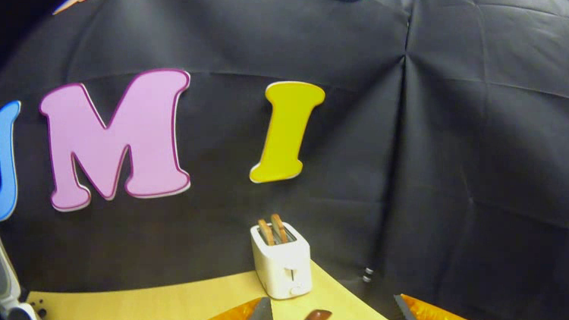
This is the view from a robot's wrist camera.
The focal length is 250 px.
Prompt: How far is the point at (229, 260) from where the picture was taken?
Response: 26 inches.

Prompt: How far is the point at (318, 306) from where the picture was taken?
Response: 20 inches.

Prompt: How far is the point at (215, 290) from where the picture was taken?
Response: 23 inches.

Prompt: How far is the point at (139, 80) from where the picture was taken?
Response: 16 inches.

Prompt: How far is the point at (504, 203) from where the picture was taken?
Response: 16 inches.

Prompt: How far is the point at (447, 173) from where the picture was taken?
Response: 22 inches.

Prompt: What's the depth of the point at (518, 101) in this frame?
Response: 15 inches.

